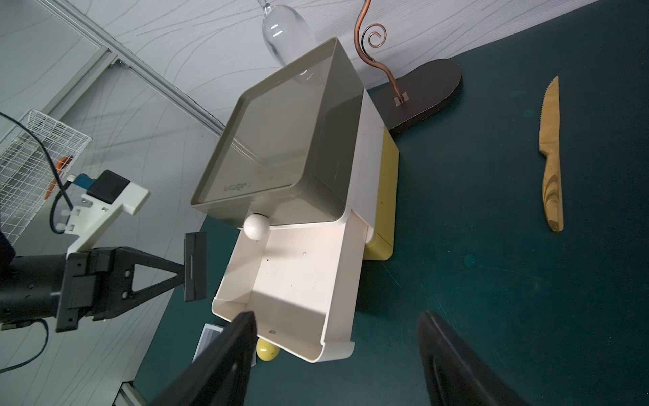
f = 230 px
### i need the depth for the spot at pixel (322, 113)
Depth: 9.0 in.

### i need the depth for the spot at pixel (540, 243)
Depth: 10.2 in.

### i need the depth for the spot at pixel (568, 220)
Depth: 10.1 in.

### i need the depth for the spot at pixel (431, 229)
Depth: 13.1 in.

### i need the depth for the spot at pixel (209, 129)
Depth: 32.2 in.

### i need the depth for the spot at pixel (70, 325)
Depth: 8.4 in.

